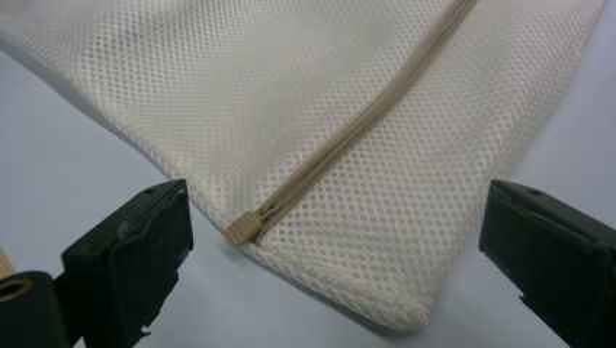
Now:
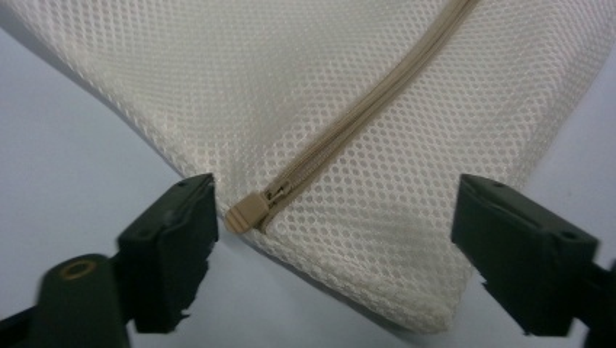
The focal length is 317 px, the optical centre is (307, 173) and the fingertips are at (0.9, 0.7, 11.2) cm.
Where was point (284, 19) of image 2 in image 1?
[280, 70]
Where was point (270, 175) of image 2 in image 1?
[264, 196]
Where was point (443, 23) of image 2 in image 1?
[417, 59]
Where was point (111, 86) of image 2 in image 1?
[140, 134]
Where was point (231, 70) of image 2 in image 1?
[236, 114]
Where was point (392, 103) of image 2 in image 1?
[372, 130]
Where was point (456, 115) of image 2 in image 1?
[430, 136]
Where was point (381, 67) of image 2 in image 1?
[361, 101]
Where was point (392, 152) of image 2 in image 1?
[371, 172]
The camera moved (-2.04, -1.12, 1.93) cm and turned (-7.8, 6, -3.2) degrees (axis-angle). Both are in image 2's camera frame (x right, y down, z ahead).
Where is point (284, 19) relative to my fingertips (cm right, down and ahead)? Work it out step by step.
Same point in image 1: (280, 70)
Lens distortion: small
With the camera's turn undone = (280, 70) rotated by (7.8, -6, 3.2) degrees = (251, 15)
Disparity in x = 251 − 284 = -33 px
Pixels from centre = 251 − 307 = -56 px
Depth = (focal length × move right − pixels from centre × move ahead) / disparity = (317 × (-2.04) − (-56) × 1.93) / (-33) = (-646.68 − (-108.08)) / (-33) = -538.6 / (-33) = 16.3 cm
Right of the camera = (x − centre x) × depth / focal length = (284 − 307) × 16.3 / 317 = -1.2 cm
Down from the camera = (y − centre y) × depth / focal length = (19 − 173) × 16.3 / 317 = -7.9 cm
Offset = (right, down, depth) − fingertips = (-1.2, -7.9, 16.3) − (0.9, 0.7, 11.2) = (-2.1, -8.6, 5.1) cm
Between the fingers? no
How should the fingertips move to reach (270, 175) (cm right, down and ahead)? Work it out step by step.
Same point in image 1: (264, 196)
Lens distortion: small
With the camera's turn undone = (264, 196) rotated by (7.8, -6, 3.2) degrees = (230, 149)
Disparity in x = 230 − 270 = -40 px
Pixels from centre = 230 − 307 = -77 px
Depth = (focal length × move right − pixels from centre × move ahead) / disparity = (317 × (-2.04) − (-77) × 1.93) / (-40) = (-646.68 − (-148.61)) / (-40) = -498.07 / (-40) = 12.5 cm
Right of the camera = (x − centre x) × depth / focal length = (270 − 307) × 12.5 / 317 = -1.5 cm
Down from the camera = (y − centre y) × depth / focal length = (175 − 173) × 12.5 / 317 = 0.1 cm
Offset = (right, down, depth) − fingertips = (-1.5, 0.1, 12.5) − (0.9, 0.7, 11.2) = (-2.4, -0.6, 1.3) cm
Between the fingers? maybe
